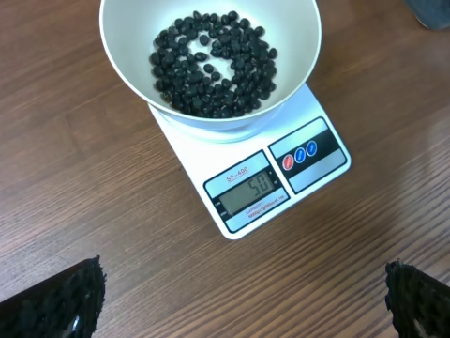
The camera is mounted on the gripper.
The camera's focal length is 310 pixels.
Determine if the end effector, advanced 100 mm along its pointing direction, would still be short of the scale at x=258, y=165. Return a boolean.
True
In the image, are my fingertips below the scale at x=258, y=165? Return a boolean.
True.
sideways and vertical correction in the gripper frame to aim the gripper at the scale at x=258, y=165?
Right by 6 mm, down by 54 mm.
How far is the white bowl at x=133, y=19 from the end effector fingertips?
Approximately 247 mm.
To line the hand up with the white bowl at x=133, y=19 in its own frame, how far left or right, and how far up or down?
Left by 100 mm, up by 74 mm.
